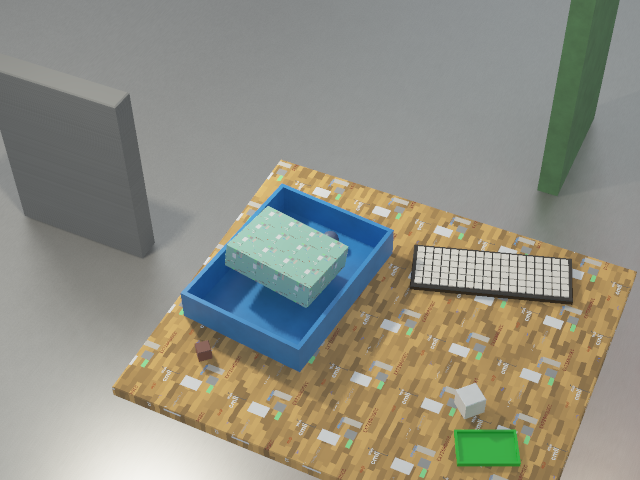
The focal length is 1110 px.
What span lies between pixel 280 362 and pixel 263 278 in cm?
18.7

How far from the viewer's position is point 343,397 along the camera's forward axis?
2277 mm

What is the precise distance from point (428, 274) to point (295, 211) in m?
0.367

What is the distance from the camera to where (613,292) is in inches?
97.11

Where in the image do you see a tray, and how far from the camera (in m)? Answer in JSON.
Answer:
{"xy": [487, 447], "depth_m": 2.186}

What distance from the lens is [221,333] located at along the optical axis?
7.858 ft

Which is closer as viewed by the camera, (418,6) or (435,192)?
(435,192)

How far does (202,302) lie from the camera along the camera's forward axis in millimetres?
2361

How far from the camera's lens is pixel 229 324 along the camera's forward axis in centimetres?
235.3

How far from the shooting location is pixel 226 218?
3.743 metres

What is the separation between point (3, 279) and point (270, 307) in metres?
1.439

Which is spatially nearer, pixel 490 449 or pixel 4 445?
pixel 490 449

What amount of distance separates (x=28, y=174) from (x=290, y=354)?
63.74 inches

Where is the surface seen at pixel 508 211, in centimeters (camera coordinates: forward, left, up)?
(375.1, -63.6, 9.6)

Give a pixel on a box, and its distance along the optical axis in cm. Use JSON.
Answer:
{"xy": [286, 256], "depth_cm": 239.3}

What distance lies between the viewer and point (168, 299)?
3.495 metres

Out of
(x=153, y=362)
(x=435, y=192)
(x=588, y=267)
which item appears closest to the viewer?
(x=153, y=362)

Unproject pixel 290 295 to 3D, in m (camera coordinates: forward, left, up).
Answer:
(2.378, 0.063, -0.119)

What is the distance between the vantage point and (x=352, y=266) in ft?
8.285
